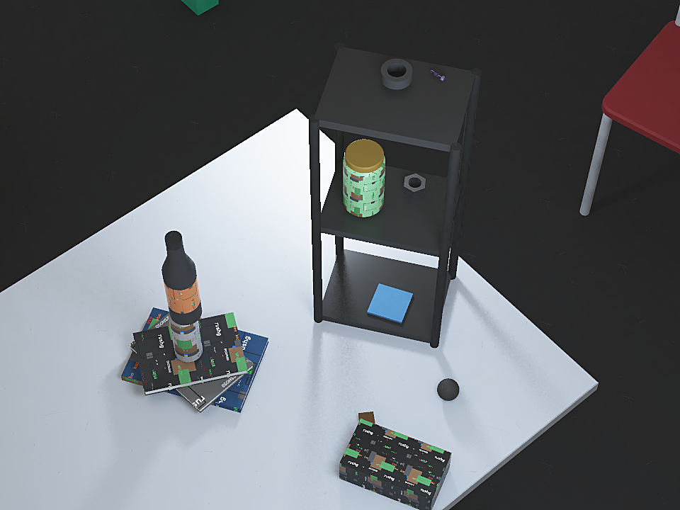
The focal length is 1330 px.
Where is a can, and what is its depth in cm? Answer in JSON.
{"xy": [186, 341], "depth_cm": 249.0}
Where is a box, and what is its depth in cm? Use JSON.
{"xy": [394, 465], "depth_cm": 240.4}
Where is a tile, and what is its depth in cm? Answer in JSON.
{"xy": [389, 303], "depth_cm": 265.8}
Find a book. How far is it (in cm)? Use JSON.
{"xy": [203, 370], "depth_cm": 254.7}
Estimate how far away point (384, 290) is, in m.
2.677
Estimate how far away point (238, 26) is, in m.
4.314
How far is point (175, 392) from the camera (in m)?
2.554
